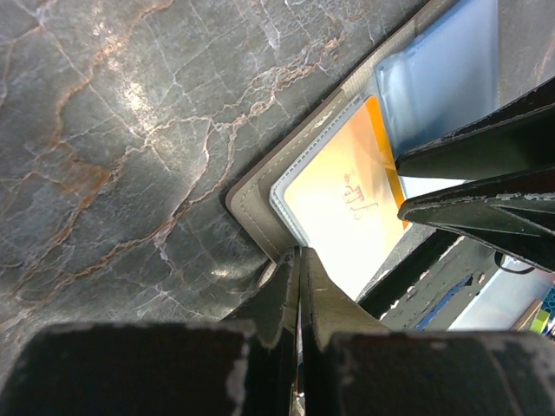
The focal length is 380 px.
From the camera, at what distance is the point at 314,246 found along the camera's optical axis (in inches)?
6.06

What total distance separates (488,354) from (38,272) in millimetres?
103

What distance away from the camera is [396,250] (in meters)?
0.218

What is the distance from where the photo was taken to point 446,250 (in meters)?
0.269

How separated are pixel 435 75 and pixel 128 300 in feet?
0.491

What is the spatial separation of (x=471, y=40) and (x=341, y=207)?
0.101 meters

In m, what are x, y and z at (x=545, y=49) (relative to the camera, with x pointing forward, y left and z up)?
(0.241, -0.182, 0.108)

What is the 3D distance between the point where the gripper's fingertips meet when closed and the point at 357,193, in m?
0.037

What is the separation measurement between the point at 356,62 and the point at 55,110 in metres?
0.099

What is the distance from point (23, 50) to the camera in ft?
0.259

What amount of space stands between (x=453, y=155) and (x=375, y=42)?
60 millimetres

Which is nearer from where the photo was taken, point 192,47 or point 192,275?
point 192,47

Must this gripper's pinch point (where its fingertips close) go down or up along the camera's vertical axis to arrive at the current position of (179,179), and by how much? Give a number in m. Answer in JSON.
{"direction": "up", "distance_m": 0.027}

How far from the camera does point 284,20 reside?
0.368 feet

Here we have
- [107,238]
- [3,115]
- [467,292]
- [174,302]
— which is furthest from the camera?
[467,292]

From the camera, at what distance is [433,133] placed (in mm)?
175

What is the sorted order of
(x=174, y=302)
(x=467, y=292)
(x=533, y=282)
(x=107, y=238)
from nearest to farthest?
(x=107, y=238) < (x=174, y=302) < (x=467, y=292) < (x=533, y=282)

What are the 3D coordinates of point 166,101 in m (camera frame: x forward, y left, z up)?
(0.100, 0.029, 0.028)

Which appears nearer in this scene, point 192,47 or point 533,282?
point 192,47

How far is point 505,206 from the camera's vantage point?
5.57 inches

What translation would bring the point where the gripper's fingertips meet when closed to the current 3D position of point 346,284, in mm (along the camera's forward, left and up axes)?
(31, -24, -18)

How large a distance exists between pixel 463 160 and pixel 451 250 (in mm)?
134

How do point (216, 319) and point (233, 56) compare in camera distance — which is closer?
point (233, 56)

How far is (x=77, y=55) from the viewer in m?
0.085

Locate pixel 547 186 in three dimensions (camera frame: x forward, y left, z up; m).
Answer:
(0.124, -0.095, 0.007)

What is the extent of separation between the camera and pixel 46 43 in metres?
0.081

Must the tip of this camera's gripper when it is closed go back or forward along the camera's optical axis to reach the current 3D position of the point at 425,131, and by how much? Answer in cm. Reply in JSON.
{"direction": "forward", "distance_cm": 2.2}
